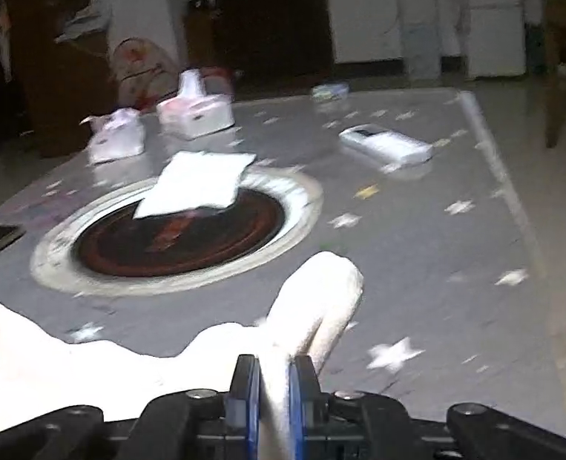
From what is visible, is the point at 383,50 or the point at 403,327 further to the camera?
the point at 383,50

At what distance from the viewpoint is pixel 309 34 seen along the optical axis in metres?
4.738

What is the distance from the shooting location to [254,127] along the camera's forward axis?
91.6cm

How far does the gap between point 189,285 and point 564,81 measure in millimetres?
4273

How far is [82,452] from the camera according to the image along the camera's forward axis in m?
0.073

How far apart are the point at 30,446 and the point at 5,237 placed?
1.949ft

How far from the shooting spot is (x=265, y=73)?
193.56 inches

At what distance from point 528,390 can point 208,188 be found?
1.515 ft

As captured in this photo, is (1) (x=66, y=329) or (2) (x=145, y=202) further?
(2) (x=145, y=202)

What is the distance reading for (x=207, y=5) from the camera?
4.411m

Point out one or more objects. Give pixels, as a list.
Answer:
- cream garment (94, 375)

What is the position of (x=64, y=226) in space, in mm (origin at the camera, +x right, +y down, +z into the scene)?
(-260, -4, 622)

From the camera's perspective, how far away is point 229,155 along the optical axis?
0.790 m

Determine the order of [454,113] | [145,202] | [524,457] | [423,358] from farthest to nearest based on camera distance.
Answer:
[454,113], [145,202], [423,358], [524,457]

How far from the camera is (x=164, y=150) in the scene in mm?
871

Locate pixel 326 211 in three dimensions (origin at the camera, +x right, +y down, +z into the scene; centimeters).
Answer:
(4.4, -1.8, 55.8)

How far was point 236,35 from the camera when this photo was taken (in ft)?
15.772
